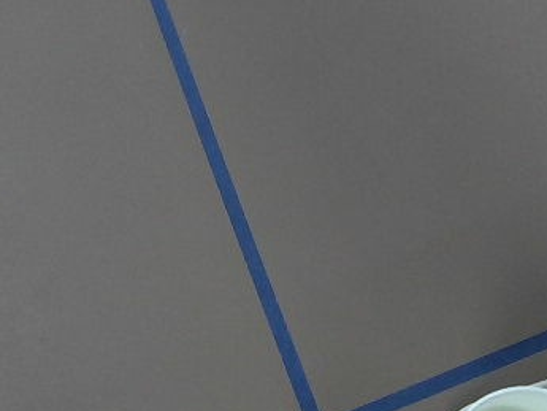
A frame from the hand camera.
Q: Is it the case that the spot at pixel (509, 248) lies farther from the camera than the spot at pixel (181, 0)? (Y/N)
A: N
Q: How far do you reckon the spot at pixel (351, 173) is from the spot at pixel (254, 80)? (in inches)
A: 3.5 in
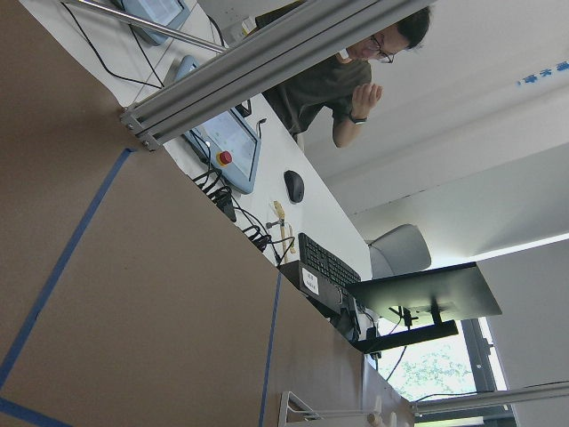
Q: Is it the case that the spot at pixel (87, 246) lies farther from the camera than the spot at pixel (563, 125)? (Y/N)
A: N
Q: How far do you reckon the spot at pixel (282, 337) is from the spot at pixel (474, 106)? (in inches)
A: 79.4 in
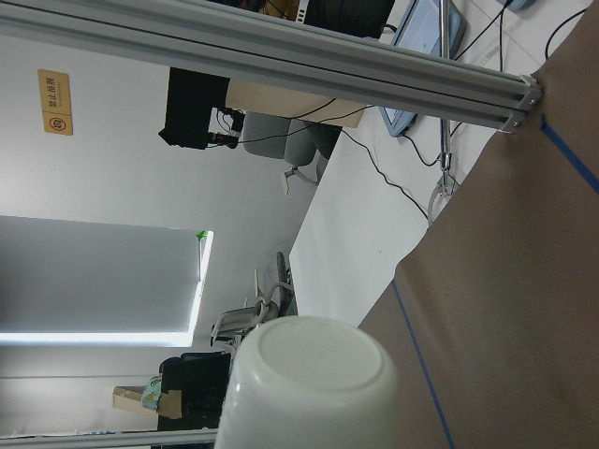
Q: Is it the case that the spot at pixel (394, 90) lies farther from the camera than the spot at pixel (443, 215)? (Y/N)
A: N
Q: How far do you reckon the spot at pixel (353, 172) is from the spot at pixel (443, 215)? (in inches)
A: 24.5 in
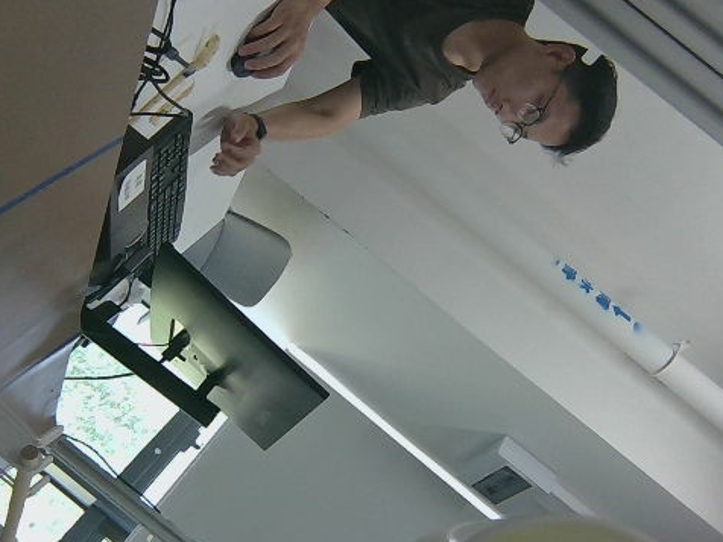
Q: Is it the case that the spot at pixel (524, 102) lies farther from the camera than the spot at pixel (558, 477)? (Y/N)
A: N
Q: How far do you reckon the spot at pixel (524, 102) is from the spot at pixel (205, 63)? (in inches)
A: 24.0 in
